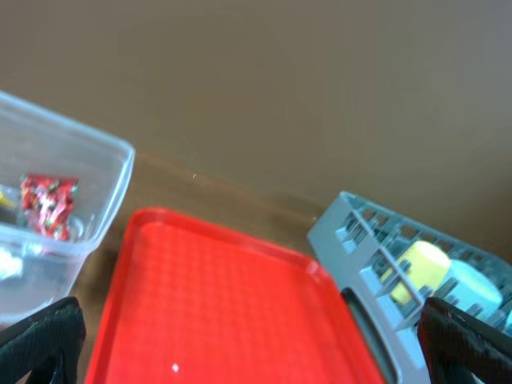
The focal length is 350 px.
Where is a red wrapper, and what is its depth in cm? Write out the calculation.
Location: (48, 191)
Edge pixels: (21, 204), (71, 209)
Size in pixels = √((71 - 21)² + (209 - 204)²) = 50 px
Real size ≈ 4.9 cm
Distance = focal length × real size / size in pixels = 350 × 4.9 / 50 = 34.3 cm
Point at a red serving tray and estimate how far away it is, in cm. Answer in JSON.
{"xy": [226, 310], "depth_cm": 37.0}
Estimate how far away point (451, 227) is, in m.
0.79
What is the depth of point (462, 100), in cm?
64.1
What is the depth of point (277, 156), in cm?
64.4
